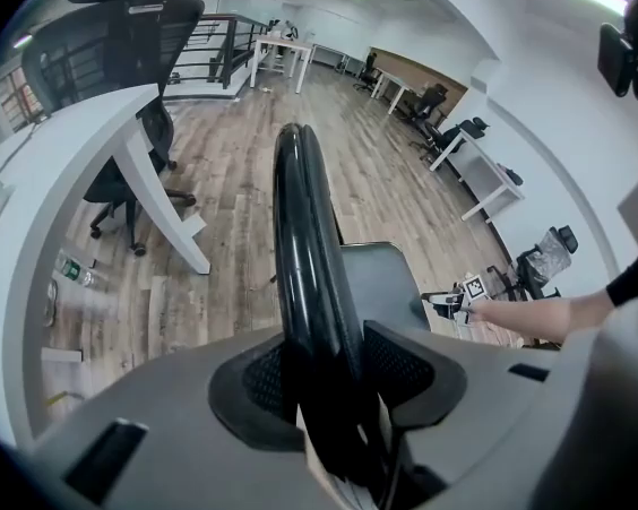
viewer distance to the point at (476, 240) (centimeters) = 167.2
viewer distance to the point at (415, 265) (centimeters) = 117.7
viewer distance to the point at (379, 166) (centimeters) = 162.6
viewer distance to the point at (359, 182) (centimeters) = 138.9
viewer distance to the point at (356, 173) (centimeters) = 143.6
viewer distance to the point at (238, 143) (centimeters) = 118.4
